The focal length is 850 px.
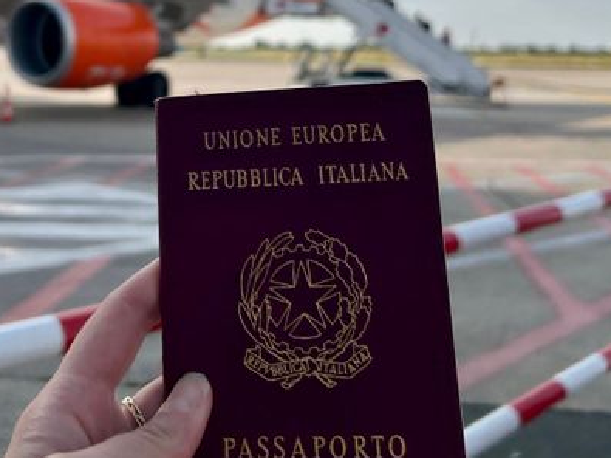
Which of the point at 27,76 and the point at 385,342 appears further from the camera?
the point at 27,76

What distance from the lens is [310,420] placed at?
102cm

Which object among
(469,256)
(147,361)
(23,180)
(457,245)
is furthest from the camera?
(23,180)

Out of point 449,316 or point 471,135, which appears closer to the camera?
point 449,316

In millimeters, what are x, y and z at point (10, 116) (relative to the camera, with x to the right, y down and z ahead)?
(-4692, -1782, 13285)

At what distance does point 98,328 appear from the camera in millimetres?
1059

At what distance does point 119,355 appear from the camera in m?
1.07

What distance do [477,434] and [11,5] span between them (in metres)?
13.4

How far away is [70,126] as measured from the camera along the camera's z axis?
12.8m

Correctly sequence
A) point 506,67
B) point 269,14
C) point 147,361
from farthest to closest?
point 506,67 > point 269,14 > point 147,361

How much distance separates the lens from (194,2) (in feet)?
49.4

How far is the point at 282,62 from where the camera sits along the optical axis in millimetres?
54406

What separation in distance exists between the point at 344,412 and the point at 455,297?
12.9ft

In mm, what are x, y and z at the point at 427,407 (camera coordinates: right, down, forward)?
(144, 211, 1023)

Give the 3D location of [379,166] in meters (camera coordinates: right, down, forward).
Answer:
(0.09, -0.08, 1.03)

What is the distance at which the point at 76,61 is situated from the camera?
39.0 ft

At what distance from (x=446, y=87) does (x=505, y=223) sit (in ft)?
53.0

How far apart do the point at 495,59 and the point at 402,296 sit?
66.7 metres

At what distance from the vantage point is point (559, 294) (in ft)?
16.4

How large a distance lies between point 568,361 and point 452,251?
6.66 feet

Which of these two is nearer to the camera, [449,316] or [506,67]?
[449,316]

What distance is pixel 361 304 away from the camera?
1023mm

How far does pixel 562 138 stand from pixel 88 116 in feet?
25.0
